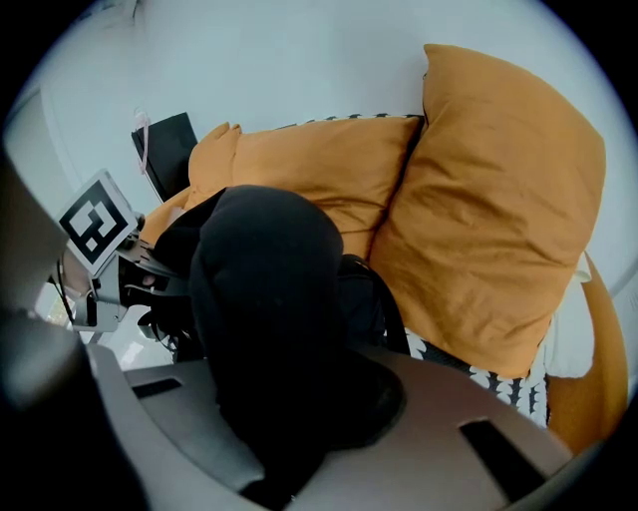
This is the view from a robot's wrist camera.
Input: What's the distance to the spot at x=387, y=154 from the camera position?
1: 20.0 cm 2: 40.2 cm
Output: 1
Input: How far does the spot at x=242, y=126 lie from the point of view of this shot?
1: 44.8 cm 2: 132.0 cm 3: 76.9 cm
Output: 1
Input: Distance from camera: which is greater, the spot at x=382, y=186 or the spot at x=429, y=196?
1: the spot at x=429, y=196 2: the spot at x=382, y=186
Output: 2
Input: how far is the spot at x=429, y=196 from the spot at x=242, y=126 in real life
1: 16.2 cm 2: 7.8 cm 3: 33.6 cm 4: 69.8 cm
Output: 4
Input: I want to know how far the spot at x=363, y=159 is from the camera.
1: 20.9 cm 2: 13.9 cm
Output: 1
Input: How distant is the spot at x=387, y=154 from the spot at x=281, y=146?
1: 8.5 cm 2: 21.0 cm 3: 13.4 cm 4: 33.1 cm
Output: 2
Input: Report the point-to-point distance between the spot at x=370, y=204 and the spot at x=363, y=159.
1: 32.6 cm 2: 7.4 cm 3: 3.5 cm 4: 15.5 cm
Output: 2
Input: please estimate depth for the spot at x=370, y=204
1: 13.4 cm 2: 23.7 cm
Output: 2
